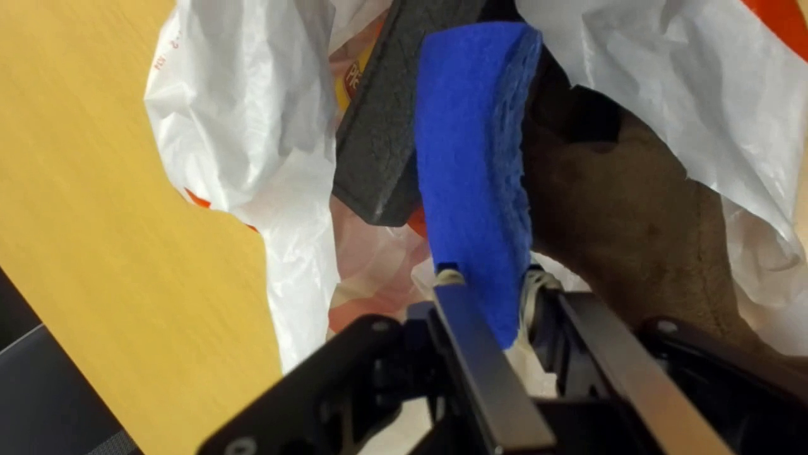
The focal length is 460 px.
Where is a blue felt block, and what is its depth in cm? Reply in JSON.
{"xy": [481, 55], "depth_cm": 14.3}
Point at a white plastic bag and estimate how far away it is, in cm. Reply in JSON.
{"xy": [685, 59], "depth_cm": 16.7}
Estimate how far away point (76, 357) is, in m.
0.638
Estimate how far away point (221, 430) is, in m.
0.083
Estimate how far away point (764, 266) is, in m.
0.190
